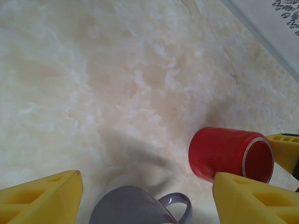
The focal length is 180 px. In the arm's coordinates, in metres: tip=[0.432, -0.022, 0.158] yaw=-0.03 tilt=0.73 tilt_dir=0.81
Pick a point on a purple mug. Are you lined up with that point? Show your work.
Purple mug: pixel (126, 207)
Spot straight below the gripper: (85, 149)
Offset right in the image ≈ 0.034 m
Offset up in the image ≈ -0.057 m
Image right, in the arm's axes = (cos(yaw), sin(yaw)) = (cos(-0.03), sin(-0.03)) = (1.000, -0.030)
Image up, in the arm's axes = (-sin(yaw), cos(yaw)) = (0.030, 1.000)
Move = offset right × image right + offset up × image up = 0.034 × (1.000, -0.030) + (-0.057) × (0.030, 1.000) = (0.032, -0.058) m
Goal = tip + move = (0.432, -0.022) + (0.032, -0.058) = (0.464, -0.080) m
Distance to move = √(0.032² + (-0.058)²) = 0.066 m
Lined up (within 0.02 m)? 0.066 ≥ 0.02, so no
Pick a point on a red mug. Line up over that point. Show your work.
Red mug: pixel (219, 153)
Spot straight below the gripper: (85, 149)
Offset right in the image ≈ 0.161 m
Offset up in the image ≈ -0.008 m
Image right, in the arm's axes = (cos(yaw), sin(yaw)) = (cos(-0.03), sin(-0.03)) = (1.000, -0.030)
Image up, in the arm's axes = (-sin(yaw), cos(yaw)) = (0.030, 1.000)
Move = offset right × image right + offset up × image up = 0.161 × (1.000, -0.030) + (-0.008) × (0.030, 1.000) = (0.161, -0.013) m
Goal = tip + move = (0.432, -0.022) + (0.161, -0.013) = (0.593, -0.035) m
Distance to move = √(0.161² + (-0.013)²) = 0.162 m
Lined up before moving (within 0.02 m)? 0.162 ≥ 0.02, so no
